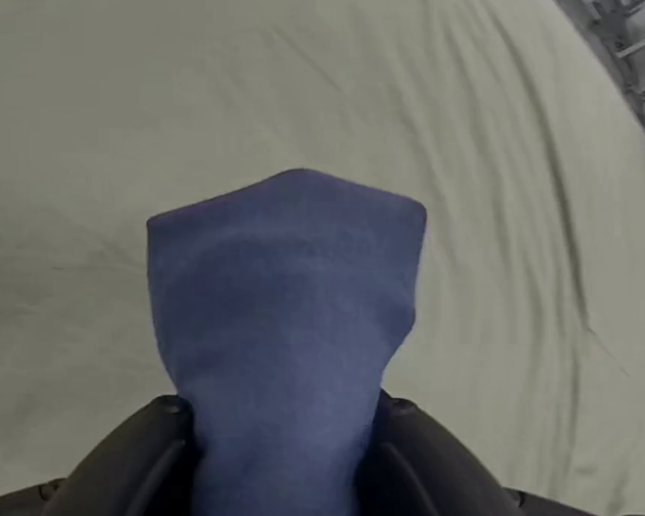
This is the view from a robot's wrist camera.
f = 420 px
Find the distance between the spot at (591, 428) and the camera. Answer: 43.7 centimeters.
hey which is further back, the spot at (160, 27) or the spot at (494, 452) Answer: The spot at (494, 452).
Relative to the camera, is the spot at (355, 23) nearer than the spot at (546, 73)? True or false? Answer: True.
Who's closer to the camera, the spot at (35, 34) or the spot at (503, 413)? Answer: The spot at (35, 34).
